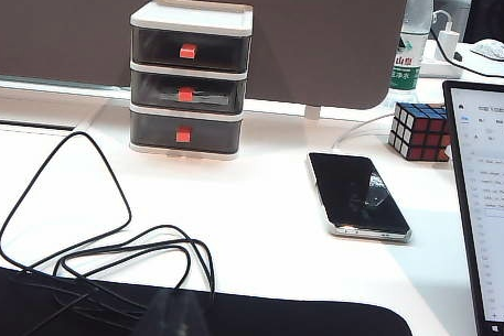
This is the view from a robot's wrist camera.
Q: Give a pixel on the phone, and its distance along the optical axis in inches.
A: column 358, row 197, 20.1 inches
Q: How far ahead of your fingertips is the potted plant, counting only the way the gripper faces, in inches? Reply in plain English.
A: I don't see any potted plant in this image.
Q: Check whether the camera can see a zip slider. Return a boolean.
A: false
